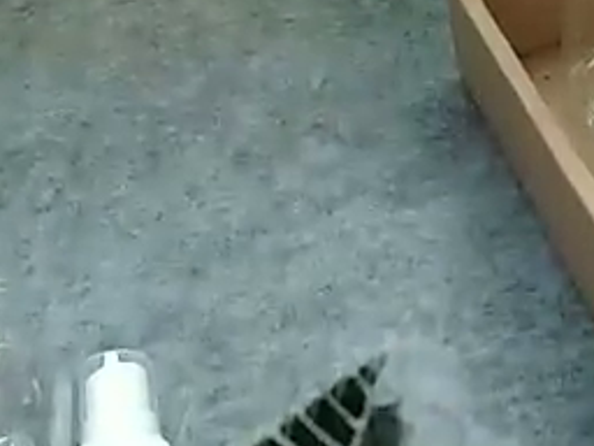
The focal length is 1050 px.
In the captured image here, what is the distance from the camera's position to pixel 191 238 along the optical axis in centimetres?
29.5

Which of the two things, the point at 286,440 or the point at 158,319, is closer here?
the point at 286,440

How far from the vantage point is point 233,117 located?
12.60 inches

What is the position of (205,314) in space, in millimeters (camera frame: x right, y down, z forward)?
(-23, 24, 278)

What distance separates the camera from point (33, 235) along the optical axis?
11.98 inches

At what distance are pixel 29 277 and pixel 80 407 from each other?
45 mm

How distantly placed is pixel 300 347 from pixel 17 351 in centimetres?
7.2

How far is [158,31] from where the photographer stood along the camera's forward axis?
13.75 inches

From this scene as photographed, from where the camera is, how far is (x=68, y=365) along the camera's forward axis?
27.6cm

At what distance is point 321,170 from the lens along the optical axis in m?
0.30

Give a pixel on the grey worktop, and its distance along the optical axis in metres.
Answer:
[184,84], 0.332 metres

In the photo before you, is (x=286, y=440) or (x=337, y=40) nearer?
(x=286, y=440)

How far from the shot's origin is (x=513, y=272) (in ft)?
0.88

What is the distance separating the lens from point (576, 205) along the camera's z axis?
0.24 metres

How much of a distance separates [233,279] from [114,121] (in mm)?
73

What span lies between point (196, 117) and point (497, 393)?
0.13 metres

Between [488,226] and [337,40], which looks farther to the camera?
[337,40]

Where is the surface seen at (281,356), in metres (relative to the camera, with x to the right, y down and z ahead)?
(-0.004, 0.033, 0.266)
